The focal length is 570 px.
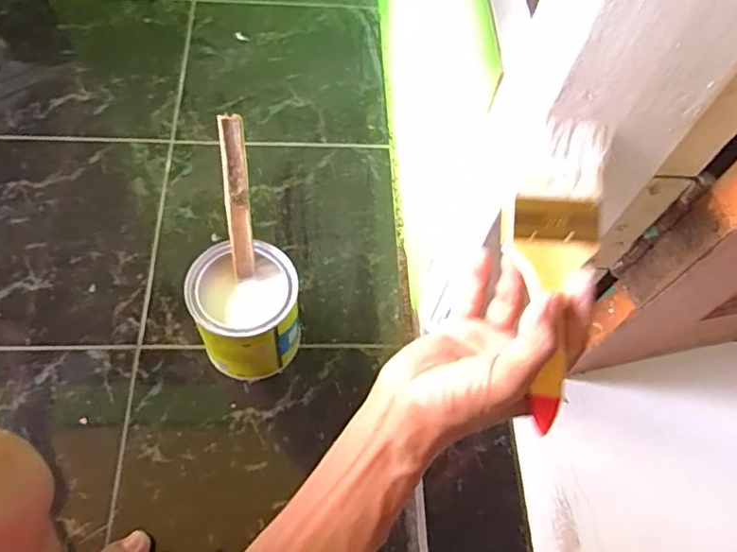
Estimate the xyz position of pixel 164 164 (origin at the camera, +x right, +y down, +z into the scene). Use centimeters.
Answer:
(-27.1, -14.7, 75.8)

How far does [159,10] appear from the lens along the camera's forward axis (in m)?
0.903

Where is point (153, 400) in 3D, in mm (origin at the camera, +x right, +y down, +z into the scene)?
(-229, 132, 609)

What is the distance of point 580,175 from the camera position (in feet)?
1.112

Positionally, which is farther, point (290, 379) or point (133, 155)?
point (133, 155)

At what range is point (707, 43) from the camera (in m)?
0.282

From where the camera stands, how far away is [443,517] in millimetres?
562

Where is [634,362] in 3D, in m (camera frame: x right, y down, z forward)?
(0.303, 0.099, 0.656)

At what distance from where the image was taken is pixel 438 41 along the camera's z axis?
115.8cm

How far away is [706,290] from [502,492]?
0.891 feet

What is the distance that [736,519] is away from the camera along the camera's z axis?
0.579 m

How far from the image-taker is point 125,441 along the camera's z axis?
585 millimetres

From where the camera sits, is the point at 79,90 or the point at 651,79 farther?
the point at 79,90

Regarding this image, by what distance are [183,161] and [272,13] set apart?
1.067 feet

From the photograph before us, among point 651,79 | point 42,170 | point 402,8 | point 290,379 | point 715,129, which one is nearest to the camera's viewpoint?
point 651,79

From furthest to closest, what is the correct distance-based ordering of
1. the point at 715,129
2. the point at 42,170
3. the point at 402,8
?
1. the point at 402,8
2. the point at 42,170
3. the point at 715,129

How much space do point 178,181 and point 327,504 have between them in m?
0.540

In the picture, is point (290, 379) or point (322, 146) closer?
point (290, 379)

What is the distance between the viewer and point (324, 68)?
0.866 meters

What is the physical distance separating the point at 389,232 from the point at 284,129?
22.3 cm

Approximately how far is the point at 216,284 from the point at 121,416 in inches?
6.88

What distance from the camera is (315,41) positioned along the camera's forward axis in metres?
0.895

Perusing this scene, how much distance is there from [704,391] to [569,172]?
0.455m
